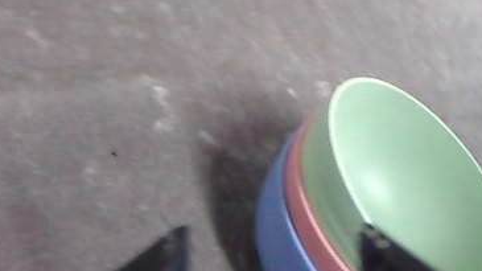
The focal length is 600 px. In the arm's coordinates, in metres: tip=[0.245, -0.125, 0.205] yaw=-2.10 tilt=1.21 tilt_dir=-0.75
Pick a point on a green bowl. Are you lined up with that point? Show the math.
Green bowl: at (384, 163)
Where the gripper would land if lowered vertically: below the image
Gap right in the image ≈ 0.168 m
Gap up in the image ≈ 0.205 m
Image right, in the arm's axes = (cos(yaw), sin(yaw)) = (cos(-2.10), sin(-2.10)) = (-0.505, -0.863)
Image up, in the arm's axes = (-sin(yaw), cos(yaw)) = (0.863, -0.505)
Move = gap right × image right + gap up × image up = 0.168 × (-0.505, -0.863) + 0.205 × (0.863, -0.505) = (0.092, -0.249) m
Target = tip + move = (0.245, -0.125) + (0.092, -0.249) = (0.337, -0.374) m
Length of the move = √(0.092² + (-0.249)²) = 0.265 m
Lined up (within 0.02 m)? 0.265 ≥ 0.02, so no
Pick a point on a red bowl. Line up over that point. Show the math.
Red bowl: at (334, 269)
Where the gripper would land if lowered vertically: below the image
Gap right in the image ≈ 0.098 m
Gap up in the image ≈ 0.085 m
Image right, in the arm's axes = (cos(yaw), sin(yaw)) = (cos(-2.10), sin(-2.10)) = (-0.505, -0.863)
Image up, in the arm's axes = (-sin(yaw), cos(yaw)) = (0.863, -0.505)
Move = gap right × image right + gap up × image up = 0.098 × (-0.505, -0.863) + 0.085 × (0.863, -0.505) = (0.024, -0.127) m
Target = tip + move = (0.245, -0.125) + (0.024, -0.127) = (0.269, -0.252) m
Length of the move = √(0.024² + (-0.127)²) = 0.129 m
Lined up already (within 0.02 m)? 0.129 ≥ 0.02, so no
